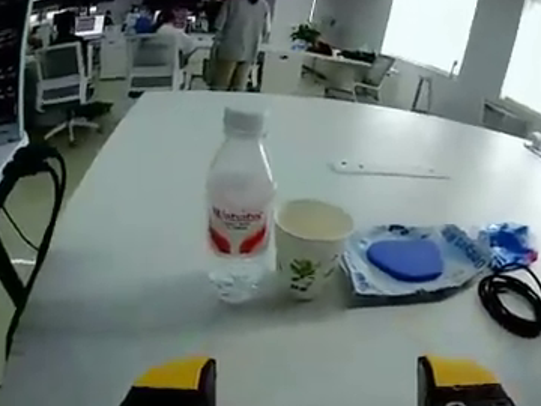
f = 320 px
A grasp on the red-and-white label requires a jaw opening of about 4.7 centimeters.
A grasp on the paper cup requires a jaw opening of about 5.7 centimeters.
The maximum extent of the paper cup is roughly 9.5 centimeters.
